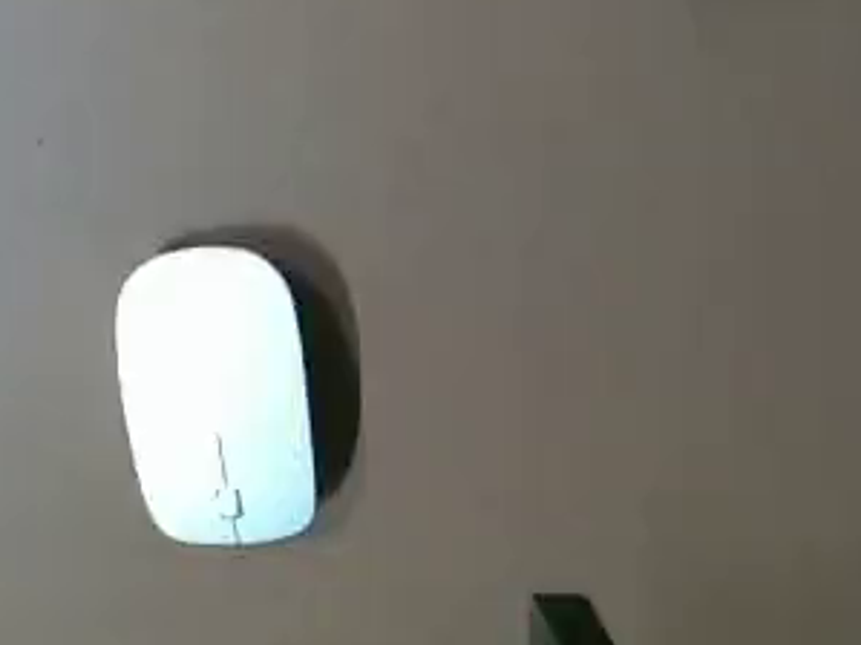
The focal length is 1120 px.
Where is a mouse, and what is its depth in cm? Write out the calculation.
Location: (205, 321)
Endpoints: (125, 408), (305, 385)
Size in the image = √((305 - 125)² + (408 - 385)²) = 181 px
True size ≈ 5.7 cm
Distance from the camera = focal length · true size / size in the image = 1120 · 5.7 / 181 = 35.3 cm
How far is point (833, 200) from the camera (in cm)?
33.7
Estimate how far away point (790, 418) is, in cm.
36.9
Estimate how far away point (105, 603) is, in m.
0.41
